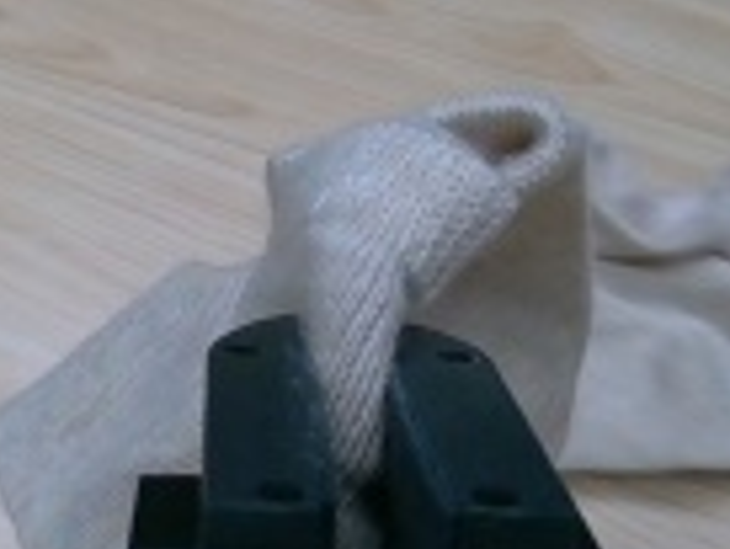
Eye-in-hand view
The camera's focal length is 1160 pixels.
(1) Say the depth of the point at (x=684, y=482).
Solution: roughly 248 mm
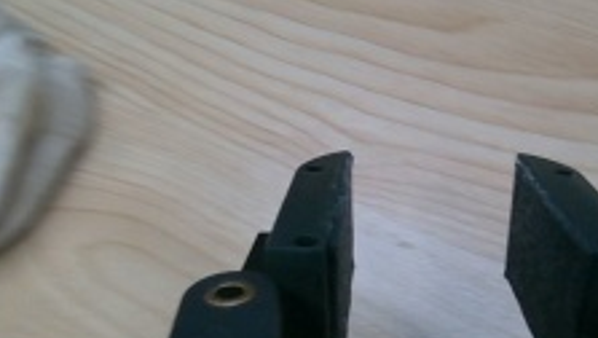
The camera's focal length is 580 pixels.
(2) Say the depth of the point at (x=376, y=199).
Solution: roughly 149 mm
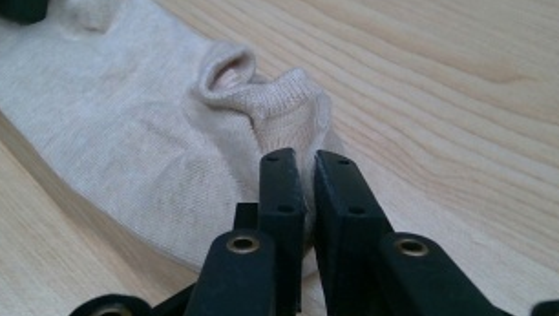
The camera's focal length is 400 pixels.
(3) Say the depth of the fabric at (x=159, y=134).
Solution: roughly 125 mm
